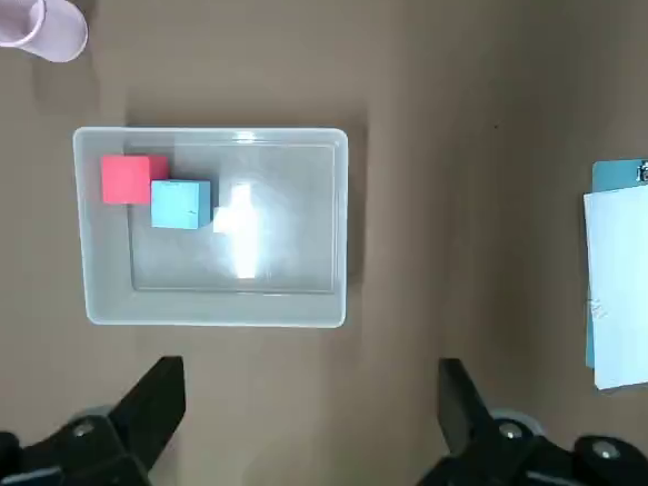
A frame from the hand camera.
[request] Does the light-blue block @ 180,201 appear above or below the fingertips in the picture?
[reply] Above.
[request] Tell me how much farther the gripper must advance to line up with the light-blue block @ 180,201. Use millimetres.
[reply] 397 millimetres.
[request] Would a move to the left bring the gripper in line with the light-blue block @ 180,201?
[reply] Yes.
